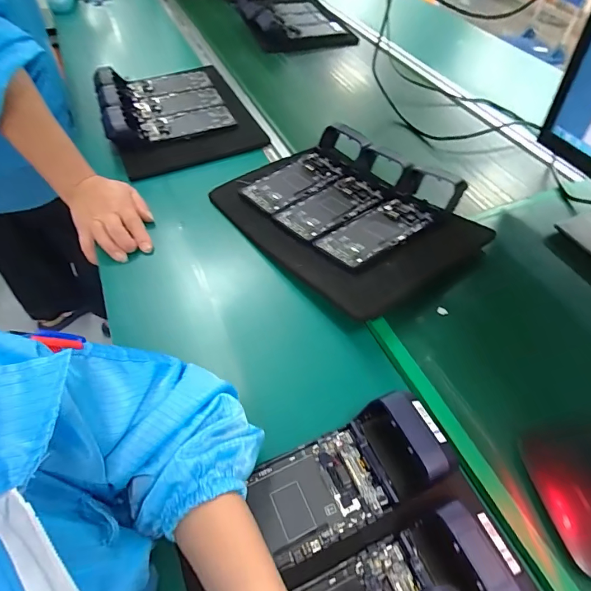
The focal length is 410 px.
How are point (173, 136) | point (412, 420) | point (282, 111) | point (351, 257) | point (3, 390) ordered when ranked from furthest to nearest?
1. point (282, 111)
2. point (173, 136)
3. point (351, 257)
4. point (412, 420)
5. point (3, 390)

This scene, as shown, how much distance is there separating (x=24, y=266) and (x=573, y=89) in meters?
1.12

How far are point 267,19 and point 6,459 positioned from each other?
1055 mm

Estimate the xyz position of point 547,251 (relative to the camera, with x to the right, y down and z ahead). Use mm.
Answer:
(332, -59, 536)

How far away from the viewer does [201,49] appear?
3.091 feet

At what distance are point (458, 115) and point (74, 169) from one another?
75.0 cm

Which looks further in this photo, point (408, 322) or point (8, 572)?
point (408, 322)

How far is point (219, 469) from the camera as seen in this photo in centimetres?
29.7

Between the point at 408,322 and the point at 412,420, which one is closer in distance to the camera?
the point at 412,420

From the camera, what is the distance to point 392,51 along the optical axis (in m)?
0.92

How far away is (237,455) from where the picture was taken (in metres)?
0.31

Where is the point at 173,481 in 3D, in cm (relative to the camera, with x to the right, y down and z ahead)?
(-8.4, 12.7, 27.8)

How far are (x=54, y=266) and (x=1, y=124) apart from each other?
536 millimetres

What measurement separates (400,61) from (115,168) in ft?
2.27

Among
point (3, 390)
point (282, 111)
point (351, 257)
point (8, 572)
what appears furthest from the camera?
point (282, 111)

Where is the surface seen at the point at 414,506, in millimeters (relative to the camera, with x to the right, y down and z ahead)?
(101, 178, 343)

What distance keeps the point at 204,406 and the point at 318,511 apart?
0.13 meters

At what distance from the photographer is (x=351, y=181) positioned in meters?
0.62

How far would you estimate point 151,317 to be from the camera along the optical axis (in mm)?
606

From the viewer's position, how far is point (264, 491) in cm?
34.9

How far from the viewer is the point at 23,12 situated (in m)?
0.49

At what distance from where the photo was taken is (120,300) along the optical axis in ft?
1.87

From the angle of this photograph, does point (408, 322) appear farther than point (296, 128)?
No
